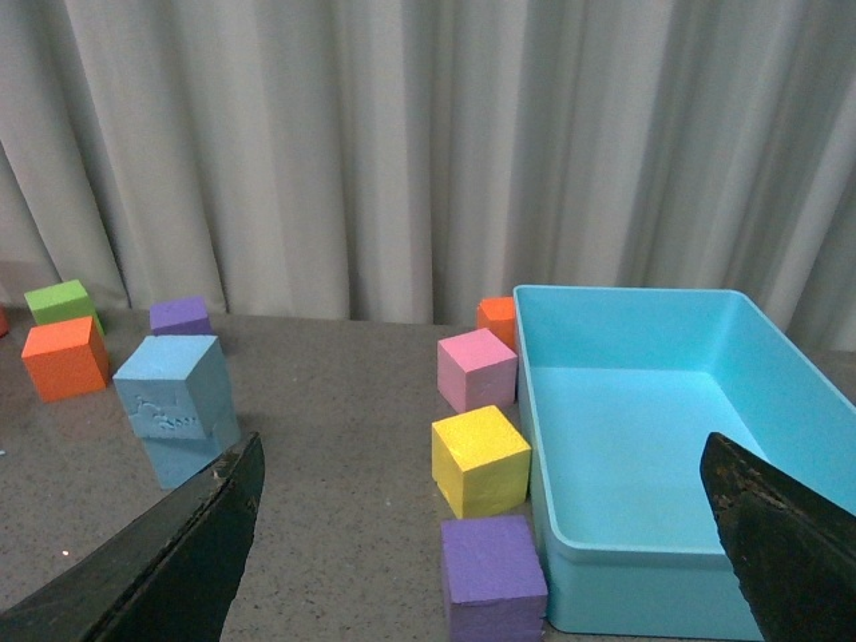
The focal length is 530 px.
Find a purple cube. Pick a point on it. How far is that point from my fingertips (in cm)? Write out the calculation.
Where the fingertips would meet: pixel (470, 447), depth ~ 10.0 cm
Purple cube: pixel (494, 574), depth ~ 32.3 cm
Forward = object depth - fingertip depth = 32.3 - 10.0 = 22.3 cm
Right of the fingertips ~ 3.2 cm
Down from the fingertips ~ 12.8 cm
Total distance = sqrt(forward**2 + right**2 + down**2) = sqrt(22.3**2 + 3.2**2 + 12.8**2) = 25.9 cm
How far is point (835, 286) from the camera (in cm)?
65.7
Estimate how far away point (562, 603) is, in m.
0.330
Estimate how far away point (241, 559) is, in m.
0.090
